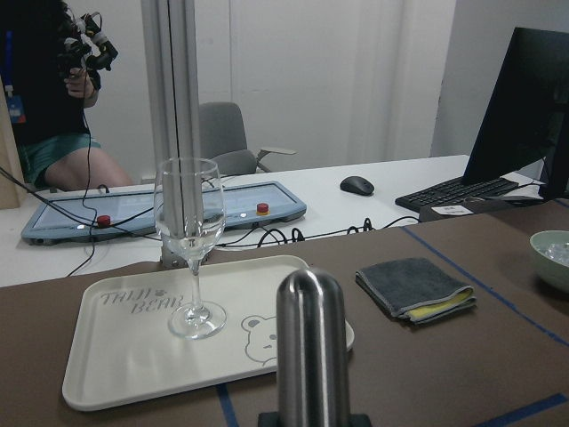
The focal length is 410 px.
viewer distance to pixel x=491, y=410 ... 431 mm
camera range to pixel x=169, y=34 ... 515 mm
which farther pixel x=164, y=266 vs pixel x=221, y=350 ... pixel x=164, y=266
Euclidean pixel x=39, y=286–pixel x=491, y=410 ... 632 mm
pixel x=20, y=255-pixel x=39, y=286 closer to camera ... pixel x=39, y=286
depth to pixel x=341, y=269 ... 701 mm
